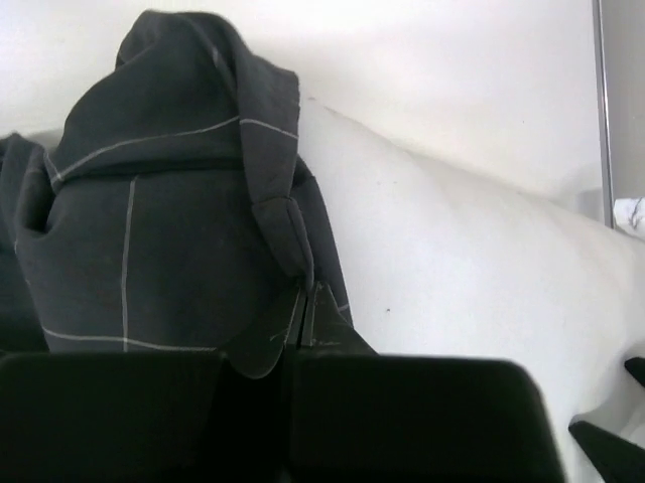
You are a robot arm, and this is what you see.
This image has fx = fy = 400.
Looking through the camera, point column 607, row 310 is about 291 mm away.
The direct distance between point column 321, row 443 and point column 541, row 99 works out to 555 mm.
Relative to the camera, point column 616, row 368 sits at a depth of 286 mm.
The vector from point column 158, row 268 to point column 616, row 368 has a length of 319 mm.
